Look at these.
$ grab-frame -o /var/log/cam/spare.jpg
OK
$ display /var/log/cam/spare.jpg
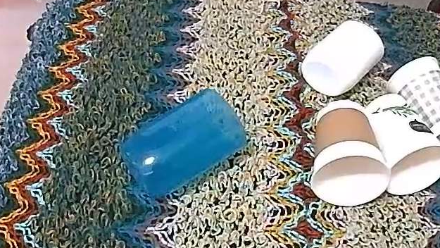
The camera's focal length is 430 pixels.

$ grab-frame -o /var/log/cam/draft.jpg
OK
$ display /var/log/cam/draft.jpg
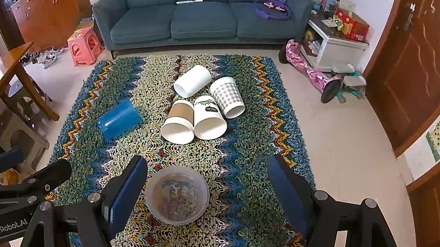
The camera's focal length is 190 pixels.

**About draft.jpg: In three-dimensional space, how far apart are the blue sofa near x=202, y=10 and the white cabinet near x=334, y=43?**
124.2 cm

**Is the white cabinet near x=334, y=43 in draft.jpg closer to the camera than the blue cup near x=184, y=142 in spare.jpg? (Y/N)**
N

